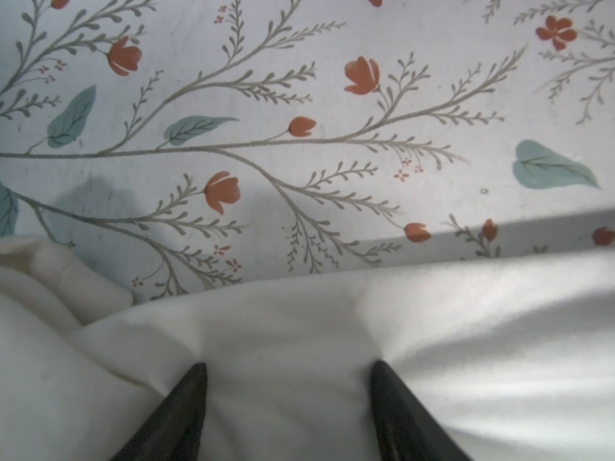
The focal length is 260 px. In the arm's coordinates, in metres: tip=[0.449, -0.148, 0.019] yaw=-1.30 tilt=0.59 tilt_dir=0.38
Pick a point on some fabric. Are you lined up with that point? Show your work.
Fabric: pixel (221, 143)
Where the gripper would land: (284, 380)
Gap right in the image ≈ -0.027 m
Gap up in the image ≈ 0.086 m
Image right, in the arm's axes = (cos(yaw), sin(yaw)) = (cos(-1.30), sin(-1.30)) = (0.267, -0.964)
Image up, in the arm's axes = (-sin(yaw), cos(yaw)) = (0.964, 0.267)
Move = gap right · image right + gap up · image up = -0.027 · (0.267, -0.964) + 0.086 · (0.964, 0.267) = (0.076, 0.049) m
New position = tip + move = (0.449, -0.148) + (0.076, 0.049) = (0.525, -0.099) m
Distance to move = √(0.076² + 0.049²) = 0.090 m
Lined up (within 0.02 m)? 0.090 ≥ 0.02, so no
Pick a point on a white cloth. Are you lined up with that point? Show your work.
White cloth: pixel (518, 344)
Where the gripper would land: (284, 380)
Gap right in the image ≈ 0.078 m
Gap up in the image ≈ 0.014 m
Image right, in the arm's axes = (cos(yaw), sin(yaw)) = (cos(-1.30), sin(-1.30)) = (0.267, -0.964)
Image up, in the arm's axes = (-sin(yaw), cos(yaw)) = (0.964, 0.267)
Move = gap right · image right + gap up · image up = 0.078 · (0.267, -0.964) + 0.014 · (0.964, 0.267) = (0.034, -0.071) m
New position = tip + move = (0.449, -0.148) + (0.034, -0.071) = (0.483, -0.219) m
Distance to move = √(0.034² + (-0.071)²) = 0.079 m
Lined up (within 0.02 m)? 0.079 ≥ 0.02, so no
